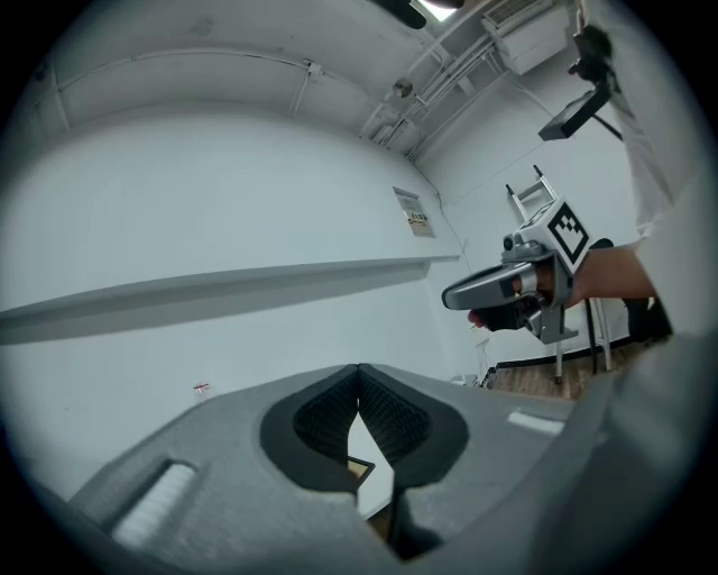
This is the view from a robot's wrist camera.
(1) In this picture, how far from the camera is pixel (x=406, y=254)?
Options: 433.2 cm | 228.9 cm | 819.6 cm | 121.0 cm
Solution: 121.0 cm
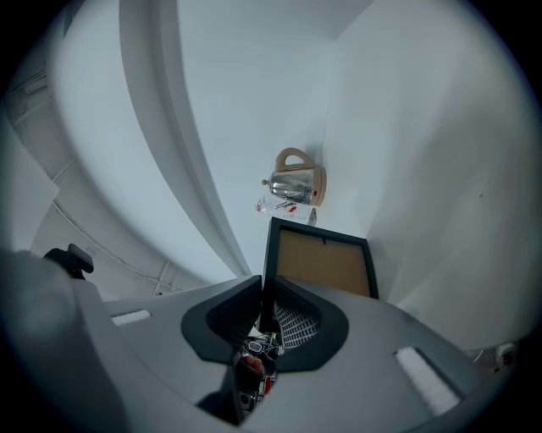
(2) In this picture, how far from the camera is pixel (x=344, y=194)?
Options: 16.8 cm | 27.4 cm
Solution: 27.4 cm
